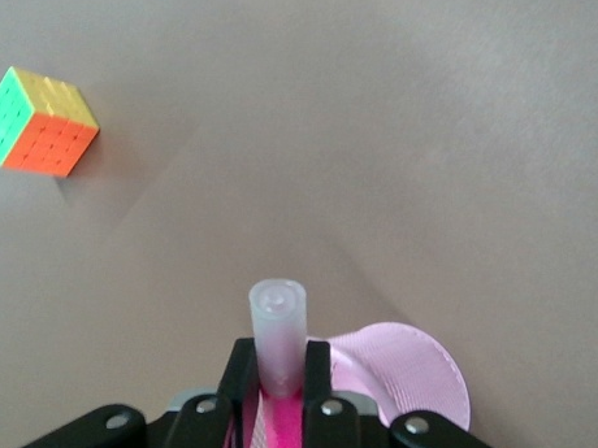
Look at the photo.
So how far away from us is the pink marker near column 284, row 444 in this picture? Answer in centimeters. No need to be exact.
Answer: 16 centimeters
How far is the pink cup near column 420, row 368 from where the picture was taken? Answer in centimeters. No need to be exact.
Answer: 23 centimeters
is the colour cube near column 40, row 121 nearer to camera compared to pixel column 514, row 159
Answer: nope
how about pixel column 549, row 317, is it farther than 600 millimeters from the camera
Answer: nope
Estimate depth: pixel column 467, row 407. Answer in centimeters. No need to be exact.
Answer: 25 centimeters
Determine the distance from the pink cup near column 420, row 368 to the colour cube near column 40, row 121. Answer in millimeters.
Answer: 335 millimeters
